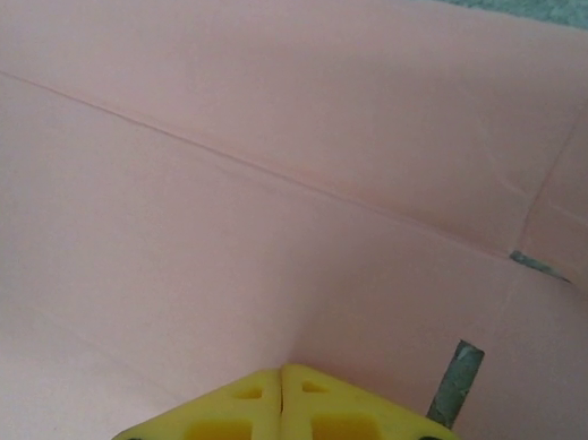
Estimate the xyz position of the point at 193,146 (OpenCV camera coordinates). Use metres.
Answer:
(-0.023, -0.017, 0.101)

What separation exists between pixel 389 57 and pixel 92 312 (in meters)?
0.09

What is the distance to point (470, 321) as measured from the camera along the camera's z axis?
8.5 cm

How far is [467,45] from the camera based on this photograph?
0.274 ft

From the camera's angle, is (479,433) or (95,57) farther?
(95,57)

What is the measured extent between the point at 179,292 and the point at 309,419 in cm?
4.7

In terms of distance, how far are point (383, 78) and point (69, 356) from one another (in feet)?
0.34

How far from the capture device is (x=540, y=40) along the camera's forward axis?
8.0 cm

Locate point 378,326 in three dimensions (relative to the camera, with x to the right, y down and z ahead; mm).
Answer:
(17, 22, 90)

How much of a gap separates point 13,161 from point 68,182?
0.067 ft

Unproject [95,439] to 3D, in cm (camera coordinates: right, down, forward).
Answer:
(-5.2, 5.8, 11.3)

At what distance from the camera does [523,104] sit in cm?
8.1

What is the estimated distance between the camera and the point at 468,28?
0.273 feet

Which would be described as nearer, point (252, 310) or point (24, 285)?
point (252, 310)

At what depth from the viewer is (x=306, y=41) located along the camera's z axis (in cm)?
9.2

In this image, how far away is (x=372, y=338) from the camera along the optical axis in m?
0.09

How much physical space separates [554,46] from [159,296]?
0.10 metres

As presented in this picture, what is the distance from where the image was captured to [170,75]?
4.03 inches

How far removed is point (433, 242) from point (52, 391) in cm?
10.6

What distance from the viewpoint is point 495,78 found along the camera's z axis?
0.08 m
